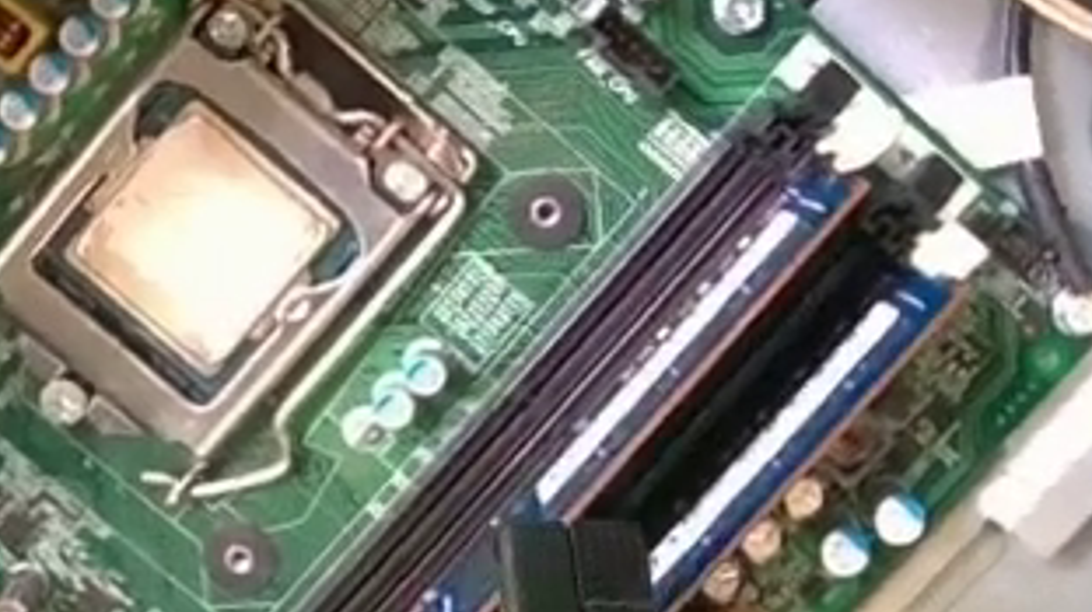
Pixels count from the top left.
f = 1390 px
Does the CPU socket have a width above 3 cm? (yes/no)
yes
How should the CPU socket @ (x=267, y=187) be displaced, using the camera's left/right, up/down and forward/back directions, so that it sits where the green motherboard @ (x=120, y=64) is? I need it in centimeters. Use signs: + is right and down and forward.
-2.3, -1.9, 0.0
